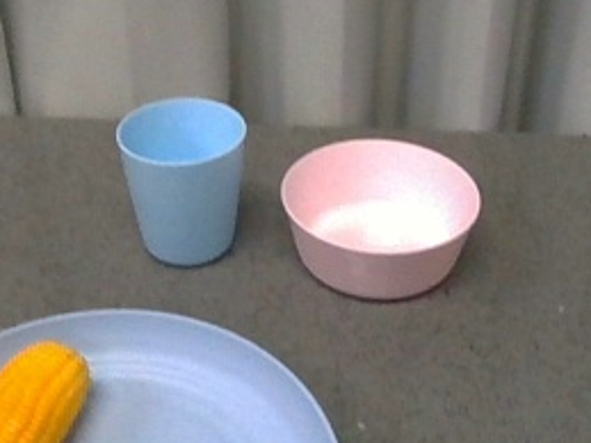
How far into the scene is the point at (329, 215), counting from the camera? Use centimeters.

Approximately 59.0 centimeters.

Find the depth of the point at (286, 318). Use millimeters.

About 521 millimeters from the camera.

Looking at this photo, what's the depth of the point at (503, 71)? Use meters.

I'd say 0.693 meters.

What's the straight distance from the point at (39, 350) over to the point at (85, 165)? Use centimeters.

Roughly 23.7 centimeters in a straight line.

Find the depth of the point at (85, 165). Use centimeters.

Around 65.0 centimeters.

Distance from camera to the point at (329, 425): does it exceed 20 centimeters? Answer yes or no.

yes

